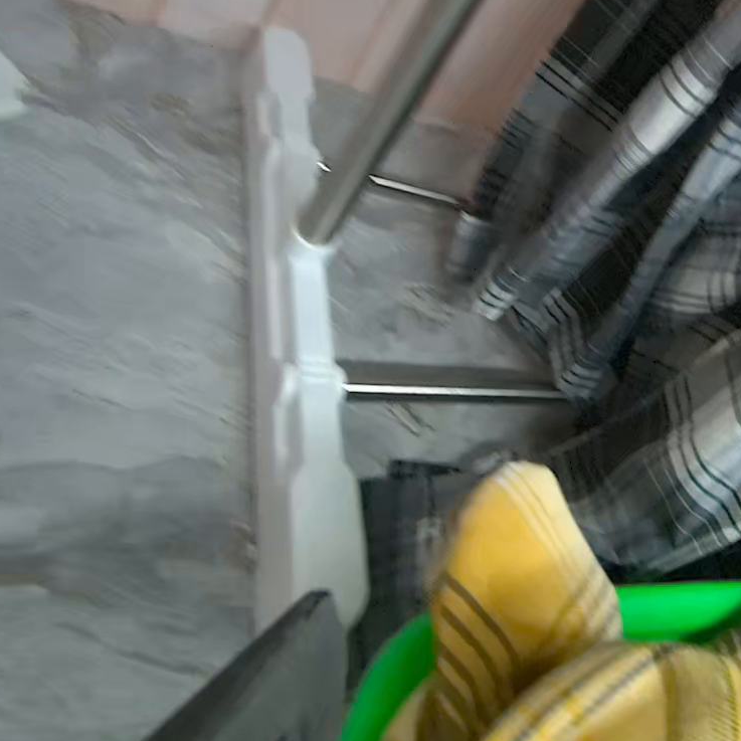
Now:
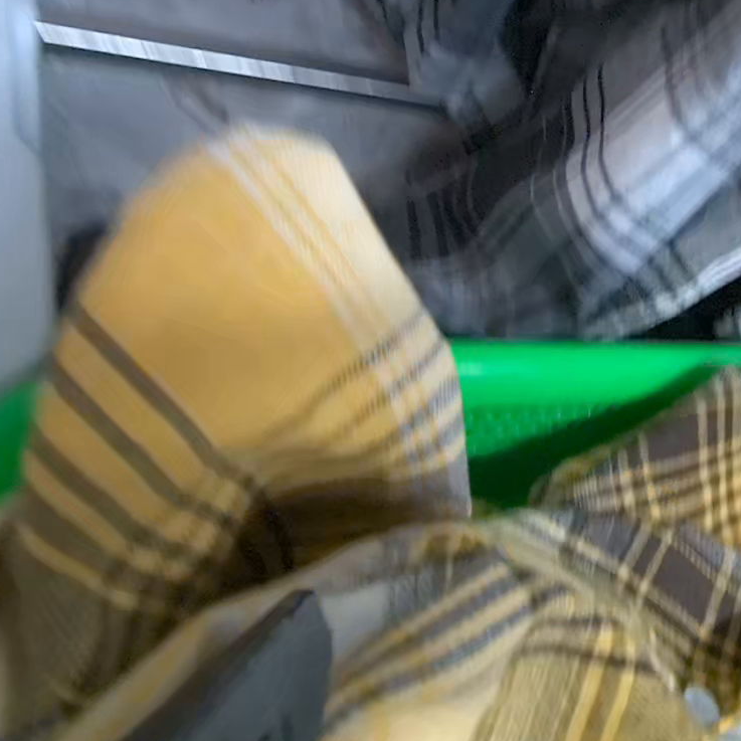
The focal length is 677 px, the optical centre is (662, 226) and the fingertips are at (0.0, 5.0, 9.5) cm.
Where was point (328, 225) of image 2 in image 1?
[552, 517]
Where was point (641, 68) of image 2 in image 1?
[715, 383]
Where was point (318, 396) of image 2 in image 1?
[556, 621]
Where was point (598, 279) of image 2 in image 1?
[690, 517]
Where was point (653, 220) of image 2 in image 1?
[725, 478]
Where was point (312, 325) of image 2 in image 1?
[549, 576]
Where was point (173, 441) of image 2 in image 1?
[497, 650]
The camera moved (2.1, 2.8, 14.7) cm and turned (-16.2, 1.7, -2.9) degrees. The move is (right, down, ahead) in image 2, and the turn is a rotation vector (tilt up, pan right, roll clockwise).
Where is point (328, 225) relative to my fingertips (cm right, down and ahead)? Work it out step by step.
Match in image 1: (552, 517)
Lens distortion: small
Without the rotation = (552, 517) rotated by (16.2, -1.7, 2.9) degrees = (531, 305)
Shift in x = 531 - 328 = 203 px
Pixels from centre = 531 - 662 = -131 px
Depth = (focal length * move right - pixels from centre * move ahead) / shift = (677 * 2.1 - (-131) * 14.7) / 203 = (1421.7 - (-1925.7)) / 203 = 3347.4 / 203 = 16.5 cm
Right of the camera = (x - centre x) * depth / focal length = (328 - 662) * 16.5 / 677 = -8.1 cm
Down from the camera = (y - centre y) * depth / focal length = (225 - 226) * 16.5 / 677 = 0.0 cm
Offset = (right, down, depth) - fingertips = (-8.1, 0.0, 16.5) - (0.0, 5.0, 9.5) = (-8.1, -5.0, 7.0) cm
Between the fingers? no
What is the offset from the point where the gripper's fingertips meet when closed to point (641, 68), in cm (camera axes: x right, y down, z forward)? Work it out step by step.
Match in image 1: (715, 383)
Lens distortion: small, but non-square pixels can throw off triangulation
Depth by eye ≈ 21.4 cm
Right of the camera ≈ -0.7 cm
Down from the camera ≈ -4.7 cm
Offset = (right, down, depth) - fingertips = (-0.7, -4.7, 21.4) - (0.0, 5.0, 9.5) = (-0.7, -9.7, 11.9) cm
Between the fingers? no
